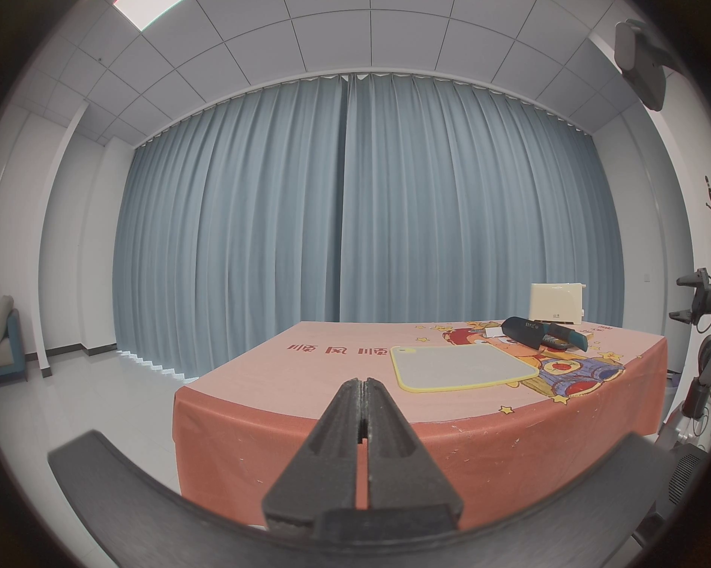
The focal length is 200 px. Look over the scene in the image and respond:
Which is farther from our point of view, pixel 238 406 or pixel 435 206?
pixel 435 206

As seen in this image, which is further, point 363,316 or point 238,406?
point 363,316

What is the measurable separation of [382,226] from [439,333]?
839mm

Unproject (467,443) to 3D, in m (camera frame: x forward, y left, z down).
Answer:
(0.150, -0.116, 0.166)

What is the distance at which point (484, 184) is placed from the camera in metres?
1.171

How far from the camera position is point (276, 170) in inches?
50.04

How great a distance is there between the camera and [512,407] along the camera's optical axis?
0.578 feet

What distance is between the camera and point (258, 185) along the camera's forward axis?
1272 mm

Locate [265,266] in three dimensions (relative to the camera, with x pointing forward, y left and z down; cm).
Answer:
(128.0, 61.8, -11.9)

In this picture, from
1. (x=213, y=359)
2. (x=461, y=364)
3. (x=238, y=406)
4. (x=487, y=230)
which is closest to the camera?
(x=238, y=406)

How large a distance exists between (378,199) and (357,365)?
3.680 feet

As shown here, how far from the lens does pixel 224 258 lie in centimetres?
129.3

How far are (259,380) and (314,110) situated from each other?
6.106 ft

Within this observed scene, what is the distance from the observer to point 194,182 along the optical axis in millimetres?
1334

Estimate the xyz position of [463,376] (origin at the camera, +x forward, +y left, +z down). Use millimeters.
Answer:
(274, -174, 150)

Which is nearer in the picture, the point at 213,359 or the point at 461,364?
the point at 461,364

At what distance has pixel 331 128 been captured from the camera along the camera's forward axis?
1.249m

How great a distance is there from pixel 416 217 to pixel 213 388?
129.7 cm

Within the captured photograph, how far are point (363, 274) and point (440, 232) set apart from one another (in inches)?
22.92

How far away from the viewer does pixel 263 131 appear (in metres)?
1.289

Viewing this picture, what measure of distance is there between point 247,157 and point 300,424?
1.826 meters

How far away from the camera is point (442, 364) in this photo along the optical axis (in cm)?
33.3

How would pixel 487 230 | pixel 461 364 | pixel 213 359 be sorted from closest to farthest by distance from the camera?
pixel 461 364
pixel 487 230
pixel 213 359
